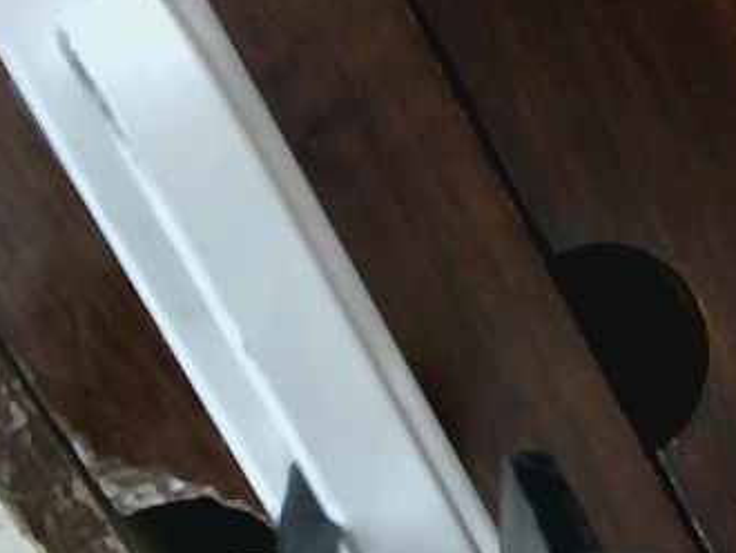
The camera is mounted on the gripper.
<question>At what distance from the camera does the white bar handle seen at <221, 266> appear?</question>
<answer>Somewhere near 13.4 centimeters.</answer>
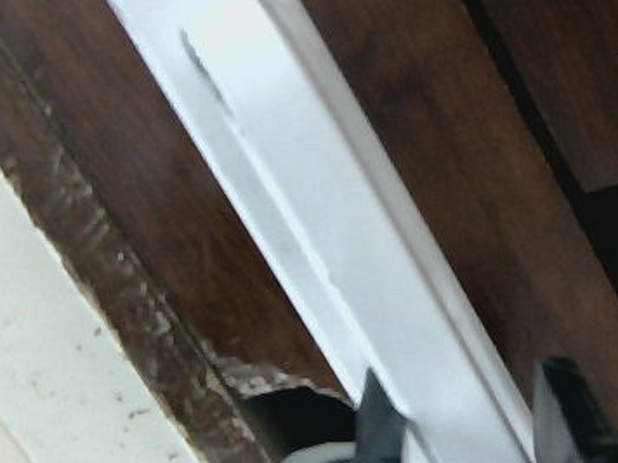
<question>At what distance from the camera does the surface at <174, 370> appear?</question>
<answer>Somewhere near 16.5 centimeters.</answer>
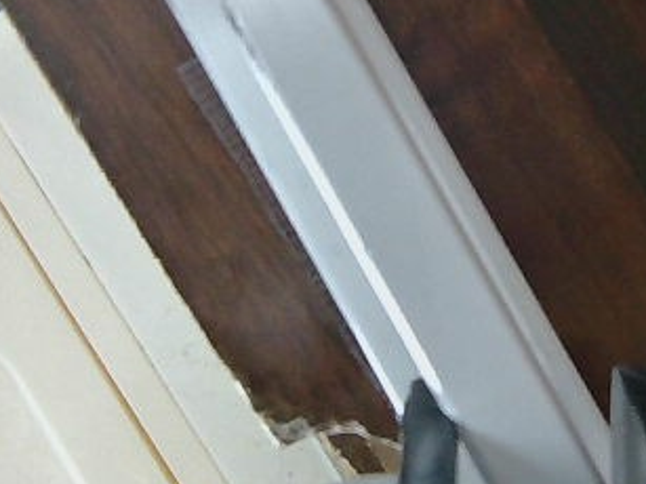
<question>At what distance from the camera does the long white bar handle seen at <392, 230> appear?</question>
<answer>Somewhere near 13.2 centimeters.</answer>
